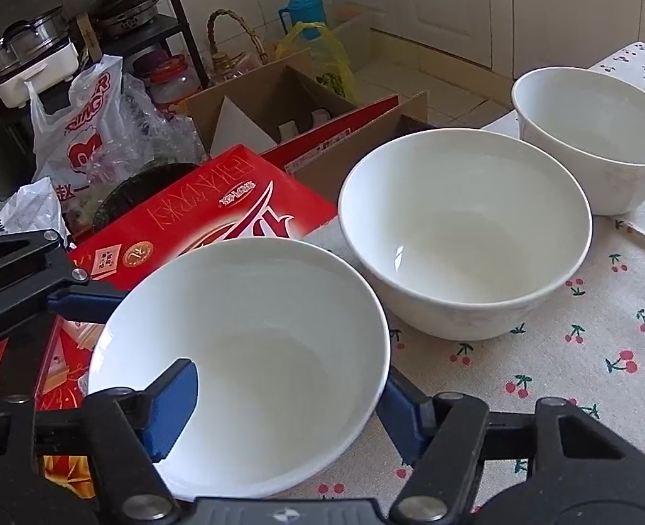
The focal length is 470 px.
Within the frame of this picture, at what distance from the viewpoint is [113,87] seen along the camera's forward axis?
938 mm

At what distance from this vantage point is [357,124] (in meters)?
0.749

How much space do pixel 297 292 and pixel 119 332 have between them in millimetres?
69

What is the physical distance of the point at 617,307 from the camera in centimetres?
20.5

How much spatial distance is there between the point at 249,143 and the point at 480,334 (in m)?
0.724

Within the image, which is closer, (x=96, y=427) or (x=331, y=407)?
(x=96, y=427)

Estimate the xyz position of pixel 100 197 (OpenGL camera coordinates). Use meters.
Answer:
(-0.493, 0.146, -0.953)

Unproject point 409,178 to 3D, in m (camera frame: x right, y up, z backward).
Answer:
(0.044, 0.042, -0.231)

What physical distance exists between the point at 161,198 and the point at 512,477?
530 millimetres

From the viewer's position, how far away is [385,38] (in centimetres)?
156.9

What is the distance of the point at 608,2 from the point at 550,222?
1.031 meters

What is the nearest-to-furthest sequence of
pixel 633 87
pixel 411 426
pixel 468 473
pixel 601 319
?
pixel 468 473 < pixel 411 426 < pixel 601 319 < pixel 633 87

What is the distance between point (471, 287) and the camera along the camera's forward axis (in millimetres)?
223

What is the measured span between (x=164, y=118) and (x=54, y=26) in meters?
0.431

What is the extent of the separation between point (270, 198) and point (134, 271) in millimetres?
173

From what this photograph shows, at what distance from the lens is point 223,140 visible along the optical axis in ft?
3.070

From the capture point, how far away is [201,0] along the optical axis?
141.0cm

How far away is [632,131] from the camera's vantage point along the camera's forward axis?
0.244 m

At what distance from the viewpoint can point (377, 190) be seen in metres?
0.223

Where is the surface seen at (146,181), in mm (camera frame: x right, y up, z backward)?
(-365, 170, -918)

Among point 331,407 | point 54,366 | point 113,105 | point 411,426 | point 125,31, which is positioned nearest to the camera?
point 411,426

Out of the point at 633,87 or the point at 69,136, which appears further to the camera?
the point at 69,136

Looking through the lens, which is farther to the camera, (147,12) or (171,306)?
(147,12)
